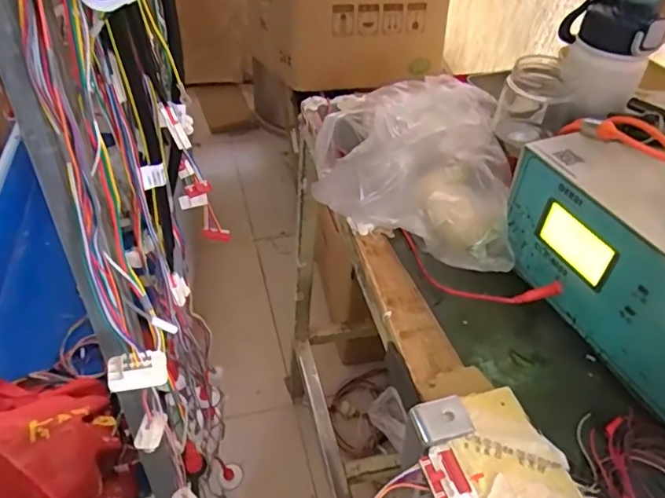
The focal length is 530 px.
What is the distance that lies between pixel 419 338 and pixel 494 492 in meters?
0.148

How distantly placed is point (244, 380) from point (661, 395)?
104.4 centimetres

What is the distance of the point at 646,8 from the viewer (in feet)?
1.573

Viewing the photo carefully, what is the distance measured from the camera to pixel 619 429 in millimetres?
398

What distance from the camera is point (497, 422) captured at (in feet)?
1.274

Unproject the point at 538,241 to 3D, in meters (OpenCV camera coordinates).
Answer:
(0.188, -0.007, 0.481)

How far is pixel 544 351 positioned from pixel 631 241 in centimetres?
12.4

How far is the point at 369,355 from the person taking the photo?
4.378ft

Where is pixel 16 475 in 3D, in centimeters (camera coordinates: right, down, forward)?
(-51.6, 37.1, 85.9)

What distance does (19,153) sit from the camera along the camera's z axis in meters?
1.396

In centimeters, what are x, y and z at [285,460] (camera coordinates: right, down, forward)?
(-10.3, 46.9, 116.3)

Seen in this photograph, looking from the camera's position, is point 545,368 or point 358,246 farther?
point 358,246

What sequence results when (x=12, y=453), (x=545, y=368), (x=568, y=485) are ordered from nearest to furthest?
(x=568, y=485)
(x=545, y=368)
(x=12, y=453)

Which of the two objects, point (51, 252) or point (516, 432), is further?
point (51, 252)

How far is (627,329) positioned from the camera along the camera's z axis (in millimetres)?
410

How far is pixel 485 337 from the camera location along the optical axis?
0.472 m

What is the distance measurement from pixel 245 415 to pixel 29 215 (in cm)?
84.8

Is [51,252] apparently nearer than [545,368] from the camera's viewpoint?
No

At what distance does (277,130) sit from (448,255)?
1699 millimetres

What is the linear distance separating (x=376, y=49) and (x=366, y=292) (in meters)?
1.051

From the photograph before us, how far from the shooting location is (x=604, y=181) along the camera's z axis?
0.423 m

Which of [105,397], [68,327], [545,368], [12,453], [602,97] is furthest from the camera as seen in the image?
[68,327]

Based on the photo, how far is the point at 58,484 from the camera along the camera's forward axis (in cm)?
88.2
